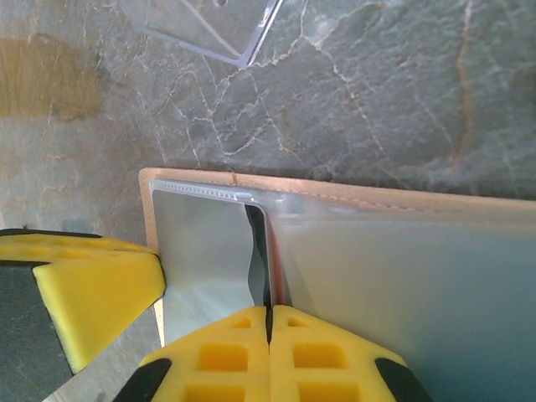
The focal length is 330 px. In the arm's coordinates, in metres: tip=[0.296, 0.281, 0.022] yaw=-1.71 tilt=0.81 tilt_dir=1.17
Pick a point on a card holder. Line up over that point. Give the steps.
Card holder: at (335, 191)
Going straight down, the gripper lands at: (282, 315)
Gap right in the picture ≈ 0.016 m
Gap up in the picture ≈ 0.041 m
Picture right, in the arm's axes = (cos(yaw), sin(yaw)) = (cos(-1.71), sin(-1.71)) = (-0.139, -0.990)
Picture up, in the arm's axes = (-sin(yaw), cos(yaw)) = (0.990, -0.139)
Move = gap right * picture right + gap up * picture up = 0.016 * (-0.139, -0.990) + 0.041 * (0.990, -0.139) = (0.038, -0.022) m
Goal = tip + move = (0.296, 0.281) + (0.038, -0.022) = (0.334, 0.259) m
Length of the move = sqrt(0.038^2 + (-0.022)^2) = 0.044 m
Lined up already (within 0.02 m)? 0.044 >= 0.02, so no
